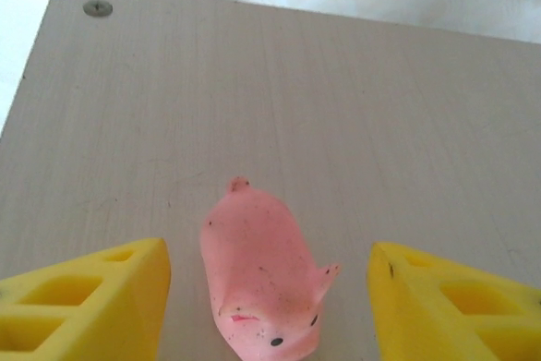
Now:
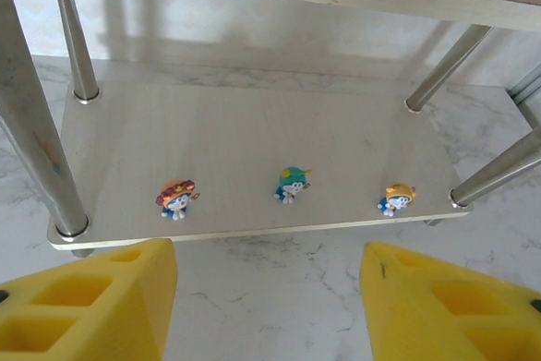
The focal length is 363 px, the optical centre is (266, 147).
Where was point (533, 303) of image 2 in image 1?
on the gripper
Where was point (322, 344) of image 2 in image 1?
out of view
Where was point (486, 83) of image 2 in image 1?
out of view
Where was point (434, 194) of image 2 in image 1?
hidden
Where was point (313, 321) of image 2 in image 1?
out of view
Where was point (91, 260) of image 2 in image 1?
on the gripper
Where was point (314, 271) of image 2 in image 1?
out of view
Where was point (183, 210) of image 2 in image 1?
out of view
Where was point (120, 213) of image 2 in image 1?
out of view
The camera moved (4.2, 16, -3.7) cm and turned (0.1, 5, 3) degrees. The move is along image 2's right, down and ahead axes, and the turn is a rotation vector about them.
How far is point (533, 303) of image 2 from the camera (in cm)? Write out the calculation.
Same point in image 1: it moves with the camera, so can't triangulate
Depth by eye ≈ 6.3 cm
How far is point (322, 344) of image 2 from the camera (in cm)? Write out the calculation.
Same point in image 1: out of view, so can't triangulate
Depth by eye ≈ 39.4 cm
